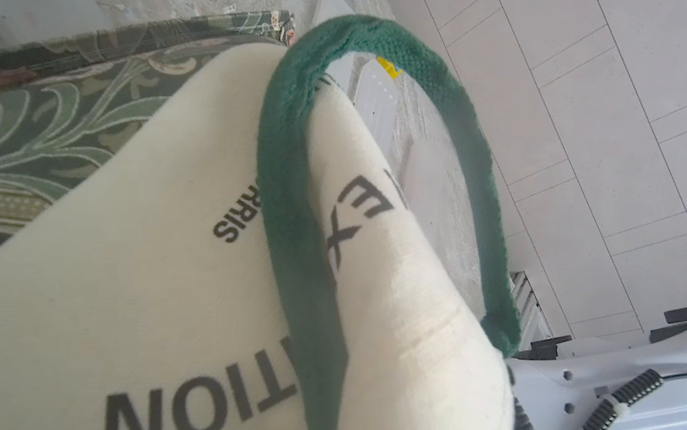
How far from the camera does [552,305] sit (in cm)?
93.5

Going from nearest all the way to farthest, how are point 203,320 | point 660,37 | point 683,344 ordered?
1. point 203,320
2. point 683,344
3. point 660,37

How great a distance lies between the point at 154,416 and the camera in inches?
4.10

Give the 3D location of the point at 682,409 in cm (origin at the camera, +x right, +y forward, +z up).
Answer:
(20.4, 24.7, -11.0)

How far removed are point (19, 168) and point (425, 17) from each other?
882 mm

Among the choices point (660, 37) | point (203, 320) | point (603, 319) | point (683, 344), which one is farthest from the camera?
point (603, 319)

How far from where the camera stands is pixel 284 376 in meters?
0.110

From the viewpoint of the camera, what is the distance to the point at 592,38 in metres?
0.744

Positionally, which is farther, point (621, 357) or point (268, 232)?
point (621, 357)

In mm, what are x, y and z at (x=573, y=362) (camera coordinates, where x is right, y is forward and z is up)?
(143, 257, -86)

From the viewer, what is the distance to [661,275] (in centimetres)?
80.0

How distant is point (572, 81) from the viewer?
2.558 ft

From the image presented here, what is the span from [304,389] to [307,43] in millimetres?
92

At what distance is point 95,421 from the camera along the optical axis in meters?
0.102

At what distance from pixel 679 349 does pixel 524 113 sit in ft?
2.164

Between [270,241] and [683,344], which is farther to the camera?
[683,344]

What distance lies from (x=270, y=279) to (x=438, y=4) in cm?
87.5

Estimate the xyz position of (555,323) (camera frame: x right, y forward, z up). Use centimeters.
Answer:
(48.9, 95.5, -23.7)

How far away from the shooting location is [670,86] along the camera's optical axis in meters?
0.708

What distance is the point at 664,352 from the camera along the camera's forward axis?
0.839ft

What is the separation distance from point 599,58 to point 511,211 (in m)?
0.314

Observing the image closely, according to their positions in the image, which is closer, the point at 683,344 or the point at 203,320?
the point at 203,320

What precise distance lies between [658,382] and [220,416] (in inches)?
10.42
